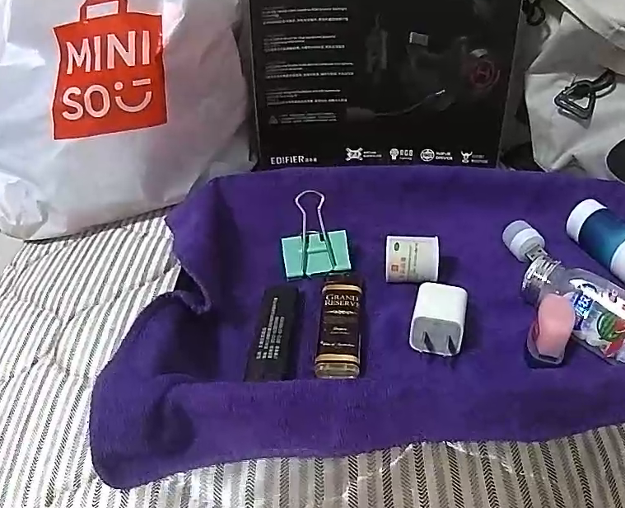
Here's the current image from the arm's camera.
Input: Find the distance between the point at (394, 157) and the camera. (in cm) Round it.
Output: ~44cm
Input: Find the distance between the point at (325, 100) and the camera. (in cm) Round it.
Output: ~41cm
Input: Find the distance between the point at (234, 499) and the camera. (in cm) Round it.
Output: ~21cm
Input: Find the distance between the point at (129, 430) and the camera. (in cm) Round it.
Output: ~20cm
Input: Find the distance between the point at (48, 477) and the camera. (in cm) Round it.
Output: ~22cm
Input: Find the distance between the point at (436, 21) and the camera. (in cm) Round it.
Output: ~37cm
